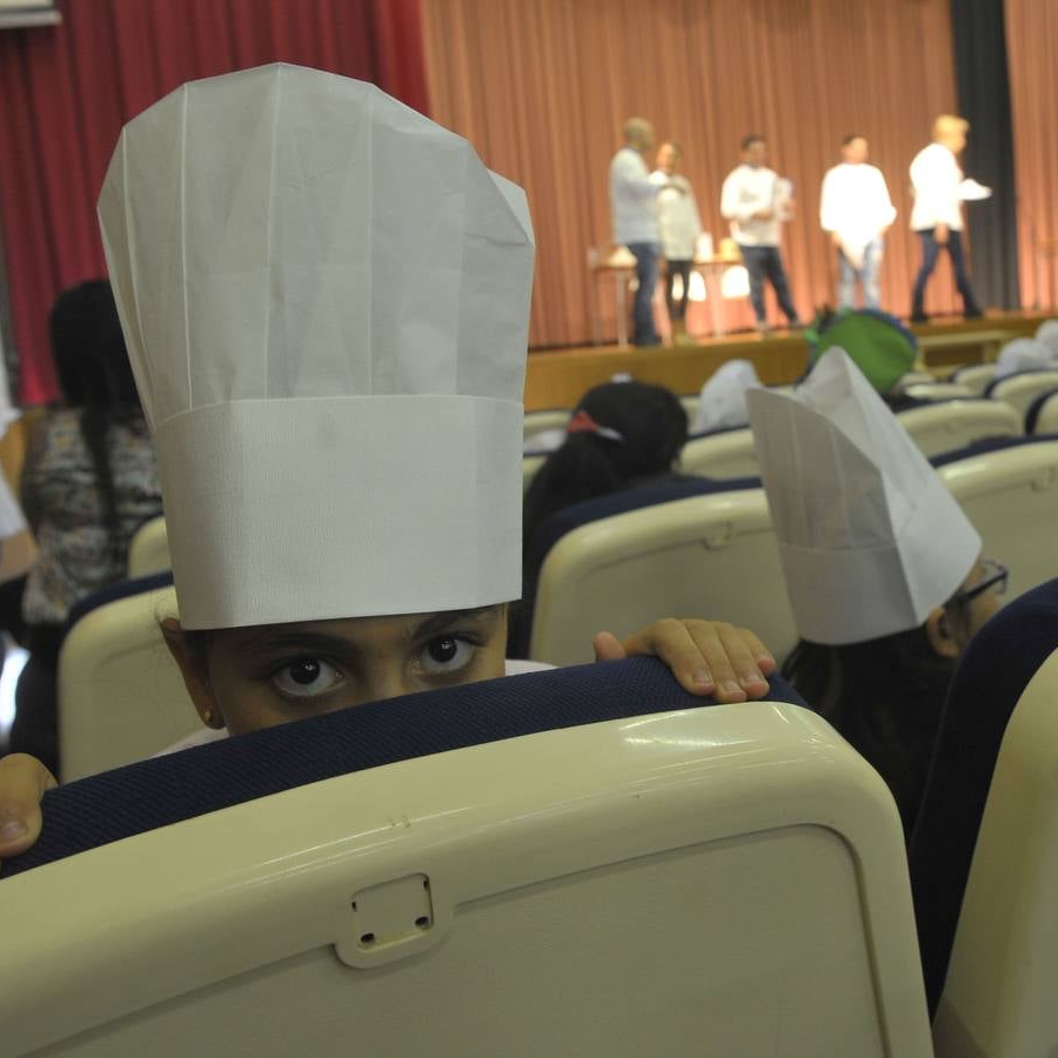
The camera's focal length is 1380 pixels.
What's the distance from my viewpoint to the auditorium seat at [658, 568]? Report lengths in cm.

244.7 centimetres

